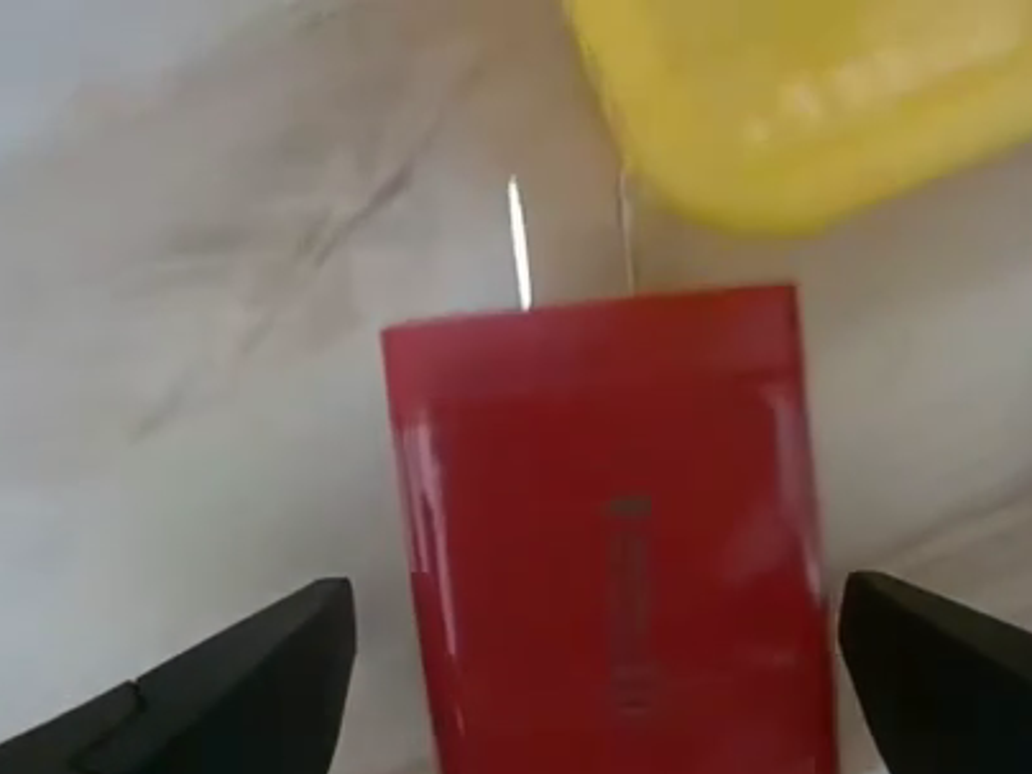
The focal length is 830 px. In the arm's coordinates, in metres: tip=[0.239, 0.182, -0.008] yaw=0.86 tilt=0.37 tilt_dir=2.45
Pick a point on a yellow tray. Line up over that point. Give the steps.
Yellow tray: pixel (910, 93)
Going straight down, the gripper lands at: (611, 611)
Error right in the image ≈ 0.018 m
Error up in the image ≈ 0.045 m
Image right, in the arm's axes = (cos(yaw), sin(yaw)) = (cos(0.86), sin(0.86)) = (0.652, 0.758)
Image up, in the arm's axes = (-sin(yaw), cos(yaw)) = (-0.758, 0.652)
Move = error right × image right + error up × image up = 0.018 × (0.652, 0.758) + 0.045 × (-0.758, 0.652) = (-0.022, 0.043) m
Target = tip + move = (0.239, 0.182) + (-0.022, 0.043) = (0.217, 0.225) m
Distance to move = √((-0.022)² + 0.043²) = 0.048 m
Lined up to begin with (within 0.02 m)? 0.048 ≥ 0.02, so no
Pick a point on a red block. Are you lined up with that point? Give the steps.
Red block: pixel (606, 550)
Going straight down, the gripper lands at: (611, 611)
Error right in the image ≈ -0.002 m
Error up in the image ≈ 0.010 m
Image right, in the arm's axes = (cos(yaw), sin(yaw)) = (cos(0.86), sin(0.86)) = (0.652, 0.758)
Image up, in the arm's axes = (-sin(yaw), cos(yaw)) = (-0.758, 0.652)
Move = error right × image right + error up × image up = -0.002 × (0.652, 0.758) + 0.010 × (-0.758, 0.652) = (-0.009, 0.005) m
Target = tip + move = (0.239, 0.182) + (-0.009, 0.005) = (0.230, 0.187) m
Distance to move = √((-0.009)² + 0.005²) = 0.010 m
Lined up (within 0.02 m)? 0.010 < 0.02, so yes
